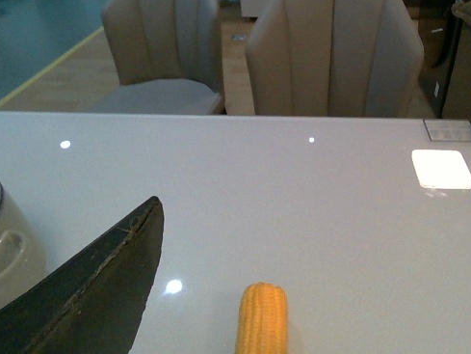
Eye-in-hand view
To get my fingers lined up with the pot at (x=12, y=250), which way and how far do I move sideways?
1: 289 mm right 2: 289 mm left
2: 289 mm left
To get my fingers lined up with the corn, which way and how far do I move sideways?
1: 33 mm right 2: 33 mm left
2: 33 mm left
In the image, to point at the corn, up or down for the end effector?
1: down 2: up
1: down
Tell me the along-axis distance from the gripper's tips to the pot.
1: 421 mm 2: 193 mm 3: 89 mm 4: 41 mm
2: 193 mm
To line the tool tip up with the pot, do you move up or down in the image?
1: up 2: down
2: down
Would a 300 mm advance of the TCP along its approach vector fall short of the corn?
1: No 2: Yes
1: No
